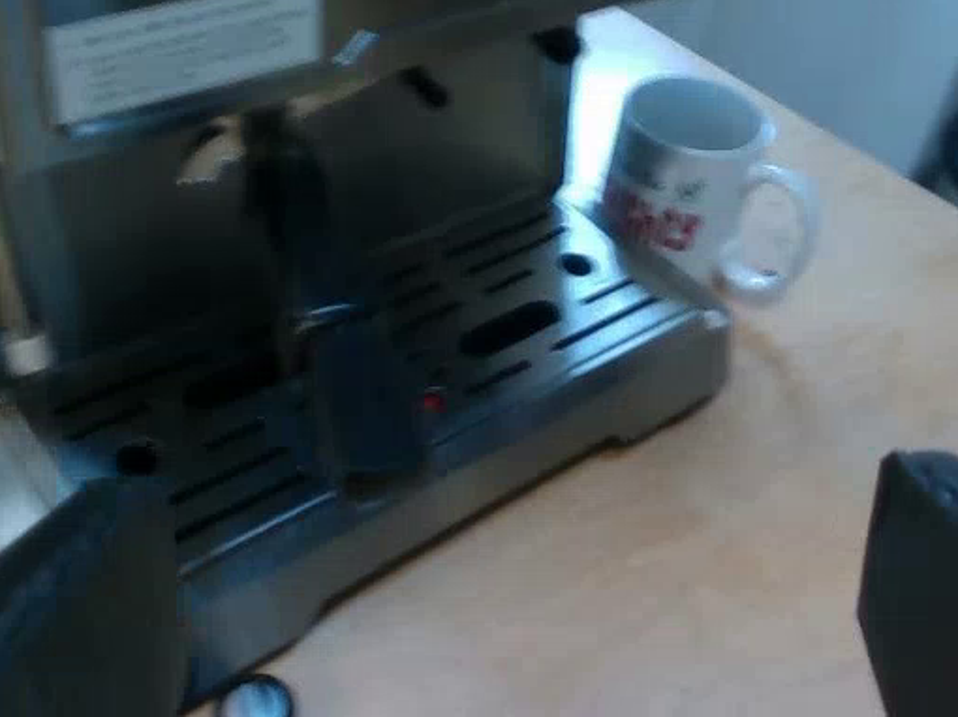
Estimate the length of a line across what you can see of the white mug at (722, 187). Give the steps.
Physical size ~ 11.4 cm
Opposite edges: (616, 145), (818, 226)
Size in pixels = sqrt((818 - 616)**2 + (226 - 145)**2) = 218 px
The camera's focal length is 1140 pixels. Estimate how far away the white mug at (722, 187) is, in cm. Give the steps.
Depth = focal length * physical size / size in pixels = 1140 * 11.4 / 218 = 59.6 cm
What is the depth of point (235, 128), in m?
0.350
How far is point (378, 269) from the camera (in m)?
0.522
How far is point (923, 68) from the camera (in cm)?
131.1
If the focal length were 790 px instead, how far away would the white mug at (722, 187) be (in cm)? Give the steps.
Depth = focal length * physical size / size in pixels = 790 * 11.4 / 218 = 41.3 cm
